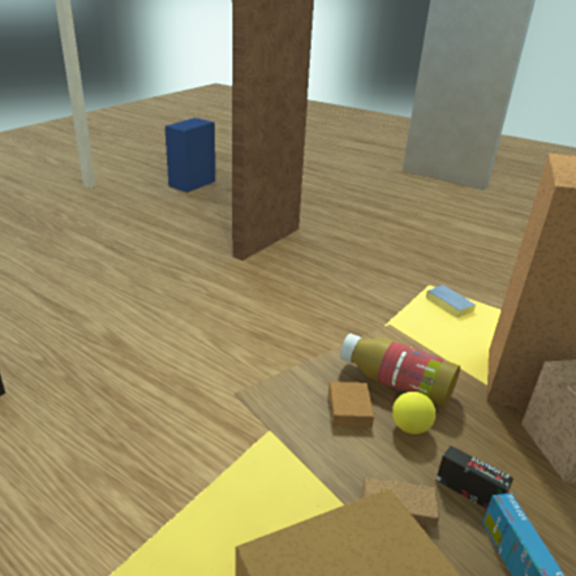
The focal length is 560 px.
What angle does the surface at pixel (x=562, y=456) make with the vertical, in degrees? 0 deg
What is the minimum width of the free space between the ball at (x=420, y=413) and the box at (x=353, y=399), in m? 0.02 meters
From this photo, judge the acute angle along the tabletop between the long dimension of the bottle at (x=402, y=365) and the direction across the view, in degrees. 31 deg
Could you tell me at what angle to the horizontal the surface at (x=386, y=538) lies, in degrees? 0 deg
